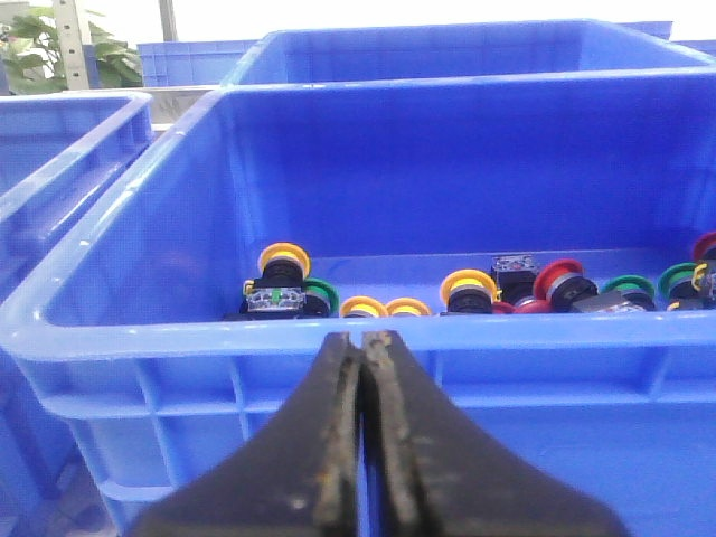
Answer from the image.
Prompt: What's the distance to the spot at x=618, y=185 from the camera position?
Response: Approx. 47.0 centimetres

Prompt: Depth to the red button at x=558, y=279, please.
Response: Approx. 37.9 centimetres

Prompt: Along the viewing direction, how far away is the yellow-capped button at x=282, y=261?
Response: Approx. 39.4 centimetres

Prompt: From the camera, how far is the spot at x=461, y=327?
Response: Approx. 16.6 centimetres

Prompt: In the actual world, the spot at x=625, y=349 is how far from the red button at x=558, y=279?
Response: Approx. 22.0 centimetres

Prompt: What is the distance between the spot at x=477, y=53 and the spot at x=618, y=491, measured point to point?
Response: Approx. 58.5 centimetres

